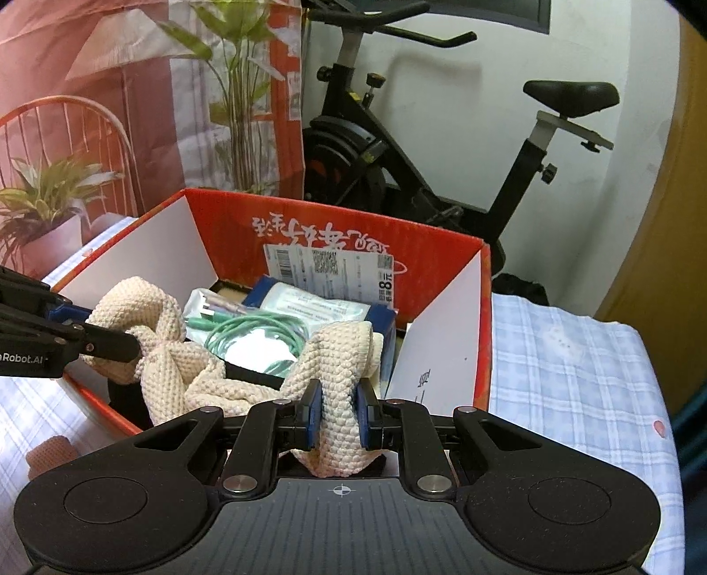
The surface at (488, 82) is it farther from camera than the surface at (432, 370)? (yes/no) yes
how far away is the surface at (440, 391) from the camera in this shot approximately 18.2cm
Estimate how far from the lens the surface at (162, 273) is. approximately 29.7cm
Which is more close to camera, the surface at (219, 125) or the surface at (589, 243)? the surface at (219, 125)
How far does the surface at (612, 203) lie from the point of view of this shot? approximately 63.2cm
